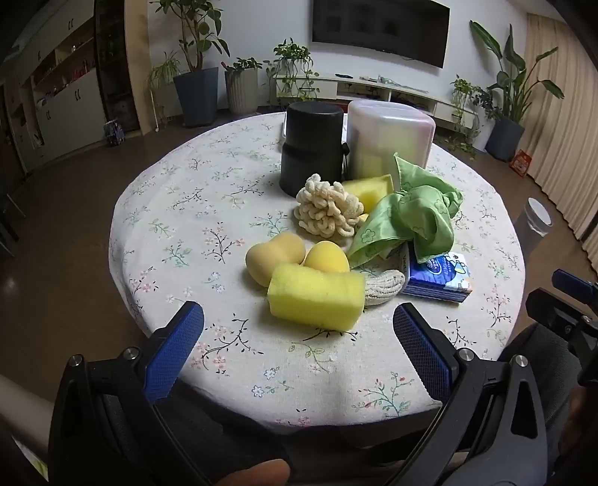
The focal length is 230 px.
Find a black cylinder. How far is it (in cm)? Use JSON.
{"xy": [312, 148], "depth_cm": 25.2}
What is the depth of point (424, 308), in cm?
18.8
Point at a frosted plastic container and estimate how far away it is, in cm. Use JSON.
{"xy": [388, 140], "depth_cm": 23.5}
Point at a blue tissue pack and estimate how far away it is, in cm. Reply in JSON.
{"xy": [439, 278], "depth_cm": 18.2}
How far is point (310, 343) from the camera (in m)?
0.168
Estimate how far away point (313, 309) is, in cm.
15.1
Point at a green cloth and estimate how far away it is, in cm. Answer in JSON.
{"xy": [405, 218], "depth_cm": 18.8}
